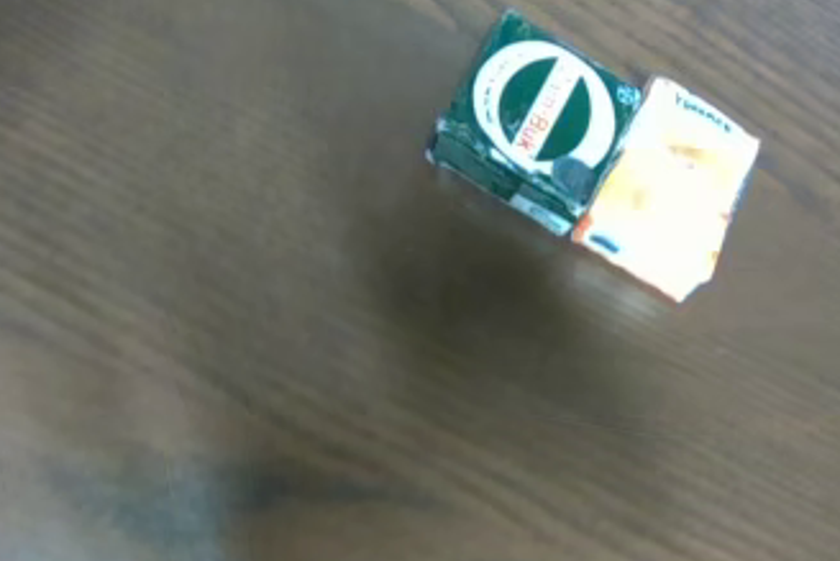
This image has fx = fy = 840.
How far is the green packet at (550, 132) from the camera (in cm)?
30.9
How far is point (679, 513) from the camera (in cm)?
31.4
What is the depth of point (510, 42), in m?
0.312
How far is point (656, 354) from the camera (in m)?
0.327
